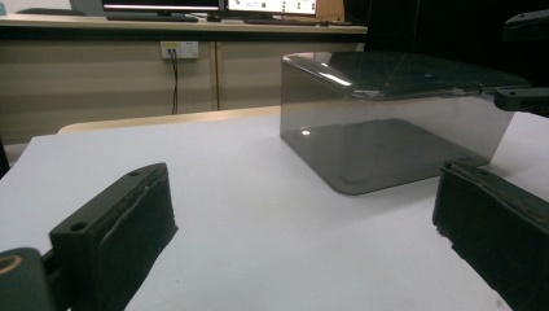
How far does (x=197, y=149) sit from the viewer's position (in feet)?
1.105

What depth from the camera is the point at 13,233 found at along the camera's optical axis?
208 millimetres

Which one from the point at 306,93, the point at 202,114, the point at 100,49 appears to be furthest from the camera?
the point at 100,49

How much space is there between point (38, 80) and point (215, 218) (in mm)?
1368

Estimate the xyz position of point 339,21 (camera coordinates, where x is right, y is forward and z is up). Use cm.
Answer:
(46.2, 199.1, 95.7)

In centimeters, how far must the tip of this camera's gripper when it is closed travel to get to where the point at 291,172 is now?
18.7

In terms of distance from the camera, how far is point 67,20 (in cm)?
115.6

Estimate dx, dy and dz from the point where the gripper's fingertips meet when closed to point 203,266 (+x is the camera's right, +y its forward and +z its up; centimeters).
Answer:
(-5.8, 7.7, -6.7)

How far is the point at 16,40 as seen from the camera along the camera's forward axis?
42.51 inches

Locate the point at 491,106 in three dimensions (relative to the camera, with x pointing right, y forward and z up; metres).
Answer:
(0.220, 0.283, 0.050)

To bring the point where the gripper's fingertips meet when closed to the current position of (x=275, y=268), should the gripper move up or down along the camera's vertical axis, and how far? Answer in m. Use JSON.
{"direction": "down", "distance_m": 0.070}

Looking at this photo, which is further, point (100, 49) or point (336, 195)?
point (100, 49)

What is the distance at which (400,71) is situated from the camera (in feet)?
0.929

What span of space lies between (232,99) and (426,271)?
4.906 ft

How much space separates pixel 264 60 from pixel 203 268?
1506 millimetres

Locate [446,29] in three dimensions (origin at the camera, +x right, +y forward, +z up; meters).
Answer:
(0.787, 1.283, 0.583)

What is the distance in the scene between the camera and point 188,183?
0.903 feet

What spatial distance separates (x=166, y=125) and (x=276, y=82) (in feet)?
4.373

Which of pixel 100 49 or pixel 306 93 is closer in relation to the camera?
pixel 306 93

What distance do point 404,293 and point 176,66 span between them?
1.410 metres

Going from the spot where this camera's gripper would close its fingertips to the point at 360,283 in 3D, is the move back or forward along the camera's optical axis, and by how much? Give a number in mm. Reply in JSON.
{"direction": "forward", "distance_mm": 71}

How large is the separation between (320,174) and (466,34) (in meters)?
1.345

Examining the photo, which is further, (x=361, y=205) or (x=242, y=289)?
(x=361, y=205)

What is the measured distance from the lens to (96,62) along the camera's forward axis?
1.218 meters

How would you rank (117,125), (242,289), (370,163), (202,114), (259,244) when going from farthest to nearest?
(202,114)
(117,125)
(370,163)
(259,244)
(242,289)

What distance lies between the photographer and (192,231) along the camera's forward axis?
219 mm

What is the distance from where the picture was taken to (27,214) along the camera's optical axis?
22.7 centimetres
